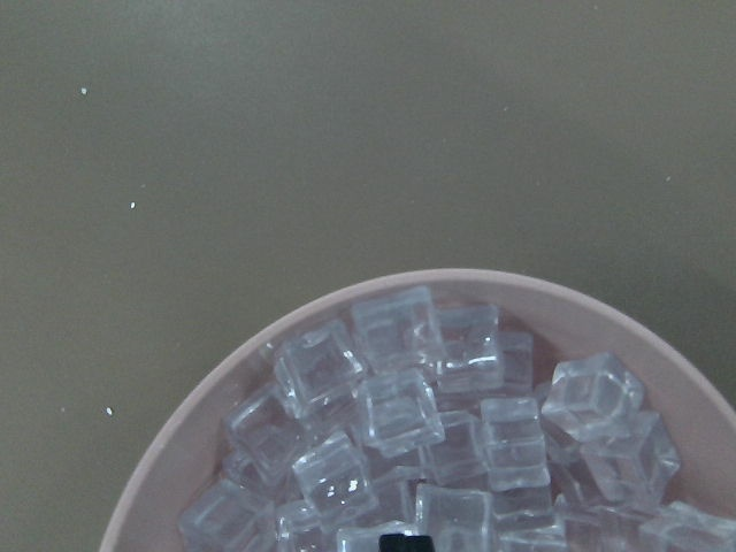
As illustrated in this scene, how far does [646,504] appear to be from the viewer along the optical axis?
0.594 feet

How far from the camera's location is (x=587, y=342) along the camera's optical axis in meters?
0.18

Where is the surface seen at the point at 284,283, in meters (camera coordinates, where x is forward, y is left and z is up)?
(0.253, 0.040, -0.002)

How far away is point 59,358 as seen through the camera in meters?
0.24

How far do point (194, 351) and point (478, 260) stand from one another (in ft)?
0.46

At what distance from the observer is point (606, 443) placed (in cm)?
18.0

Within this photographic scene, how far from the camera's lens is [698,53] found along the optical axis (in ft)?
0.97

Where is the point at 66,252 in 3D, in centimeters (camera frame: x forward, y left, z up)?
(24.8, 14.0, 1.2)

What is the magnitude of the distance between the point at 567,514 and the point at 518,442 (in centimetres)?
4.1

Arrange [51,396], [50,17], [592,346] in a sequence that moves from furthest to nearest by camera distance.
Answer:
[50,17], [51,396], [592,346]

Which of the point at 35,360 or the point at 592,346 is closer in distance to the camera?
the point at 592,346

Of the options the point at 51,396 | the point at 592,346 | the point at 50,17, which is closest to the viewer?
the point at 592,346

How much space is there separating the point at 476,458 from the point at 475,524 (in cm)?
2.3

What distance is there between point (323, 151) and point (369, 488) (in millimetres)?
162

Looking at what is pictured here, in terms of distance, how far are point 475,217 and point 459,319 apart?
106 mm

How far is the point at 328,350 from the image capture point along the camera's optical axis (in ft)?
0.54

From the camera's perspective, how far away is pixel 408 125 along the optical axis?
10.77 inches

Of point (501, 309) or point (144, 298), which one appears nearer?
point (501, 309)

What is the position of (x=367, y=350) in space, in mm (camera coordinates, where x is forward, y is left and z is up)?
(168, 0, -22)

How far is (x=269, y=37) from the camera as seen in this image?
277mm

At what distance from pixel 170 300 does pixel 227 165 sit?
0.233 feet

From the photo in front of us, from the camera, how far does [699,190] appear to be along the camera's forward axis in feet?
0.92
